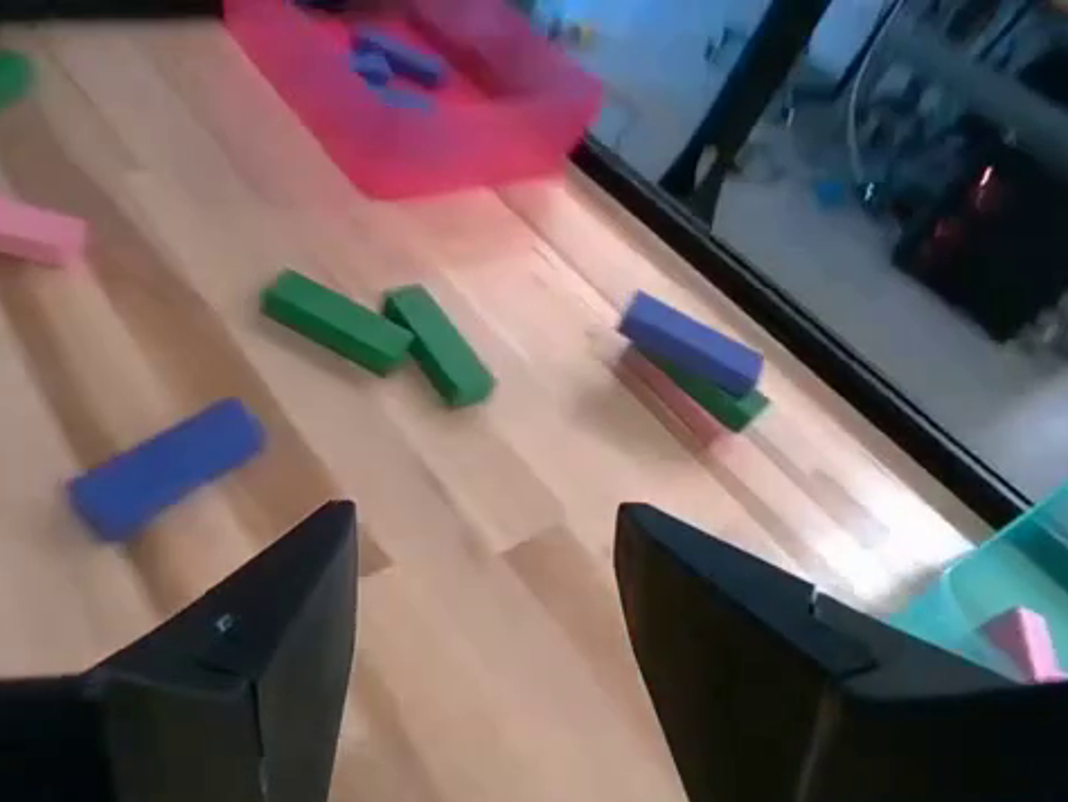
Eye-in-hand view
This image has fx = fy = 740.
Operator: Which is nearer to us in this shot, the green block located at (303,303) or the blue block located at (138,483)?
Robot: the blue block
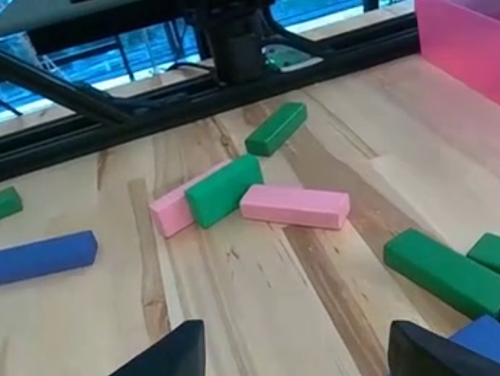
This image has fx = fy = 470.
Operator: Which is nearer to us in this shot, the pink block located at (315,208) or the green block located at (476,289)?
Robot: the green block
